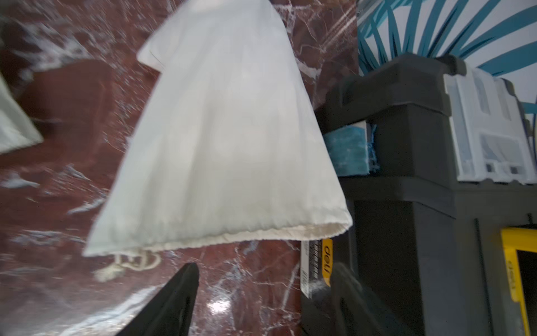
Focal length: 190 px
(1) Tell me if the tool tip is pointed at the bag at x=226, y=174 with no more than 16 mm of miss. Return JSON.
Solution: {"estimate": false}
